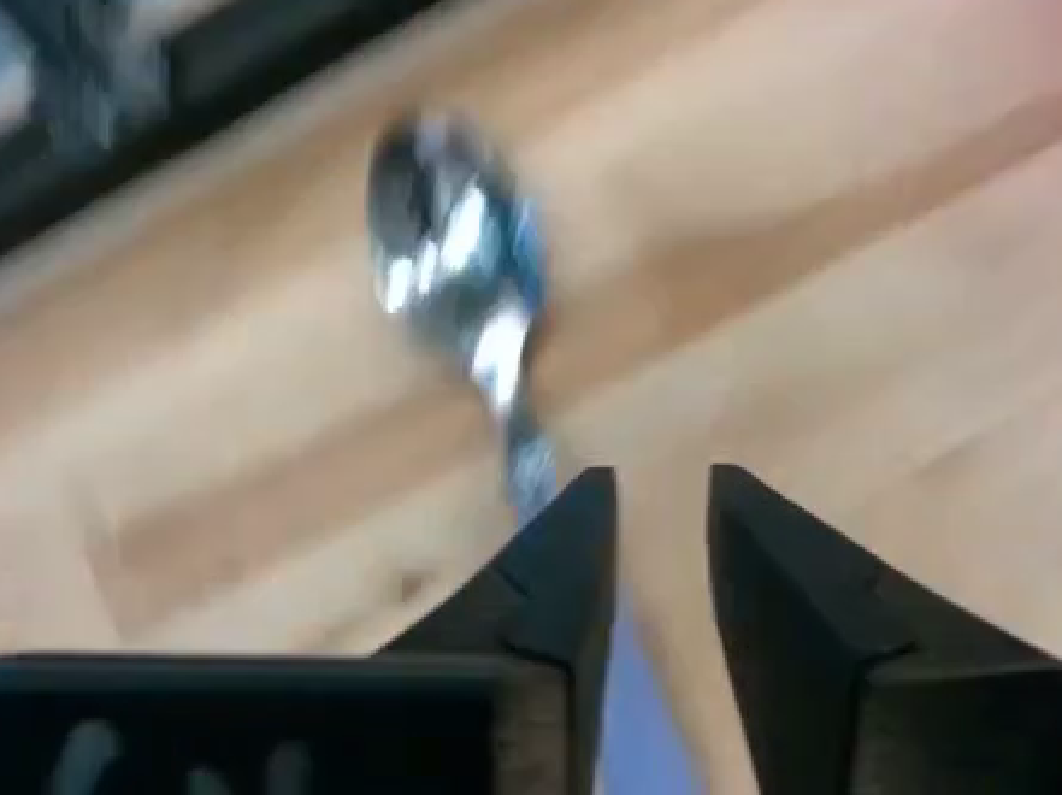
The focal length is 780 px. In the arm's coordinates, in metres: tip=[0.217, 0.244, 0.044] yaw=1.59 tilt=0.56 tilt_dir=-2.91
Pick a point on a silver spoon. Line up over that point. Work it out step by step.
Silver spoon: at (453, 215)
Going straight down, the gripper lands at: (685, 511)
Offset right in the image: about -0.048 m
Offset up in the image: about 0.064 m
Image right, in the arm's axes = (cos(yaw), sin(yaw)) = (cos(1.59), sin(1.59)) = (-0.019, 1.000)
Image up, in the arm's axes = (-sin(yaw), cos(yaw)) = (-1.000, -0.019)
Move = offset right * image right + offset up * image up = -0.048 * (-0.019, 1.000) + 0.064 * (-1.000, -0.019) = (-0.063, -0.049) m
Goal = tip + move = (0.217, 0.244) + (-0.063, -0.049) = (0.154, 0.195) m
Length of the move = sqrt((-0.063)^2 + (-0.049)^2) = 0.080 m
Lined up already (within 0.02 m)? 0.080 >= 0.02, so no
